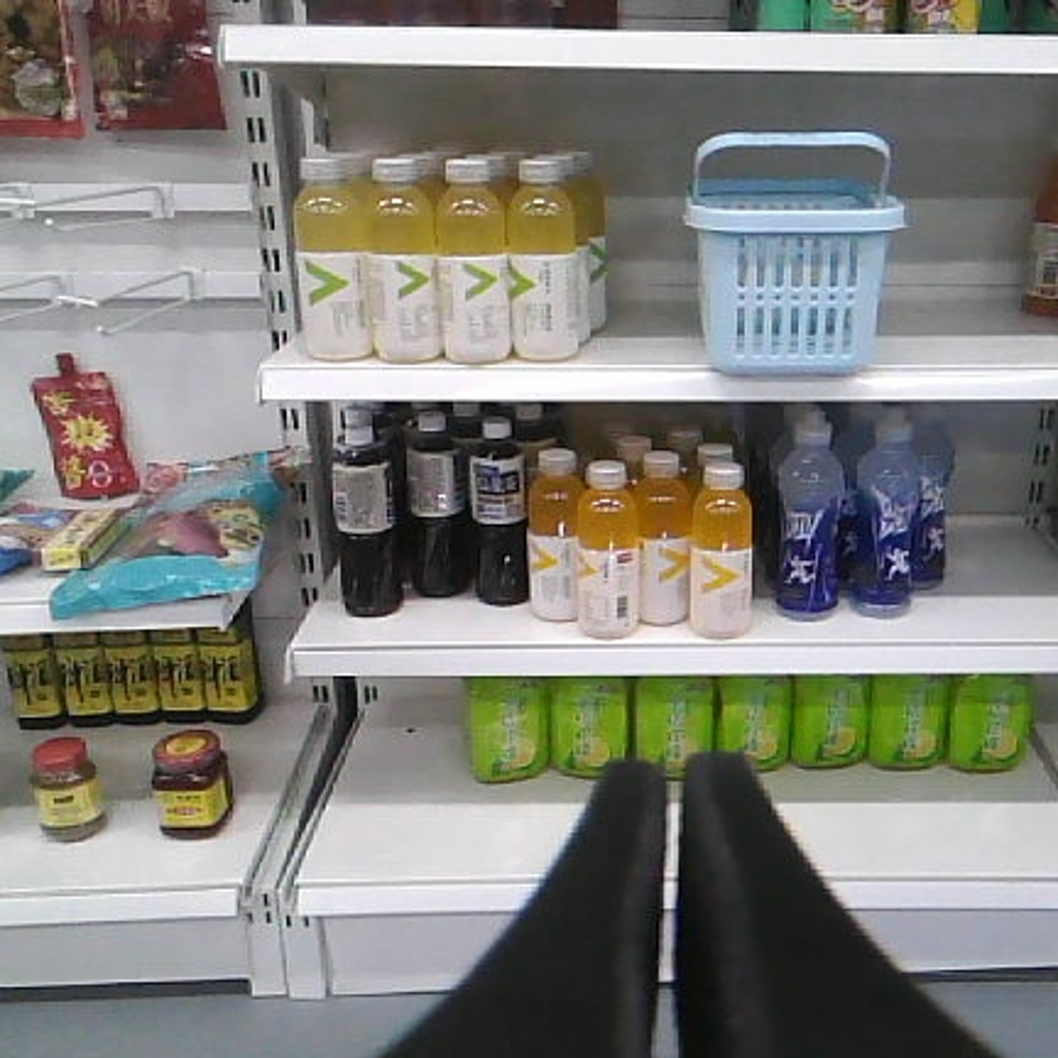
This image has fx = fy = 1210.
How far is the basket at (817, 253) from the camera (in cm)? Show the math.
Physical size ≈ 17.4 cm
Edge pixels: (696, 253), (887, 253)
Size in the image = 887 − 696 = 191 px
Depth = focal length × physical size / size in the image = 1210 × 17.4 / 191 = 110.2 cm
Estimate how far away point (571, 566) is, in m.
1.287
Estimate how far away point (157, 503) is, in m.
1.430
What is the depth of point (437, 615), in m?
1.336
